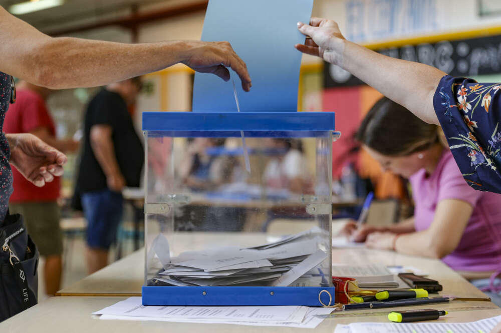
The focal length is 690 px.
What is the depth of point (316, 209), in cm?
137.1
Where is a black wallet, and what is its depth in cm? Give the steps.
Pixel: (421, 282)
Edges: (398, 275), (441, 289)
Size in the image = √((441 - 398)² + (289 - 275)²) = 45 px
Actual size ≈ 9.6 cm
Distance from the camera = focal length · actual size / size in the image = 690 · 9.6 / 45 = 147.2 cm
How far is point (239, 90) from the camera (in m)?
1.47
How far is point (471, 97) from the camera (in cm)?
119.7
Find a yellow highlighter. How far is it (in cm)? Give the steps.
Pixel: (415, 315)
Edges: (388, 317), (447, 312)
Size in the image = √((447 - 388)² + (317 - 312)²) = 59 px
Actual size ≈ 10.7 cm
Distance from the camera = focal length · actual size / size in the image = 690 · 10.7 / 59 = 125.1 cm
